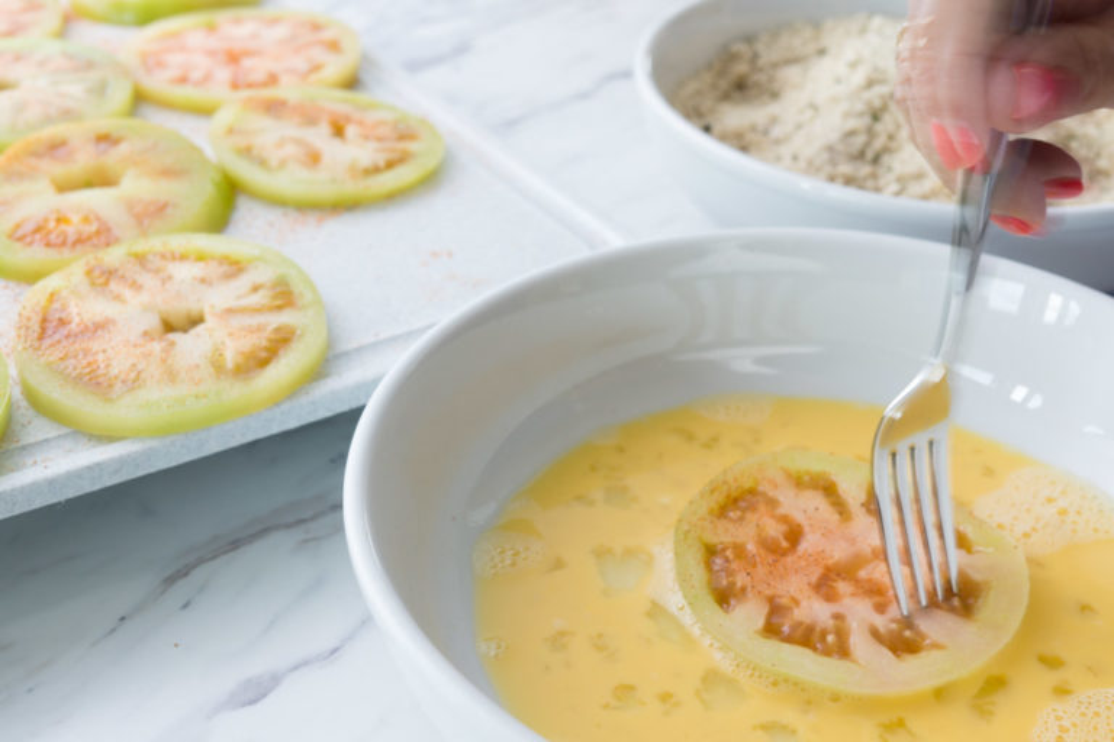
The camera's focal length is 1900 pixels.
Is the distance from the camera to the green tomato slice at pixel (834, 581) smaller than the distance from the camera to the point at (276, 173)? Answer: Yes
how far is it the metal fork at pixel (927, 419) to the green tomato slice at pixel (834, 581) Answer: 4.4 centimeters
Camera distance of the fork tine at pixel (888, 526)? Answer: 40.0 centimeters
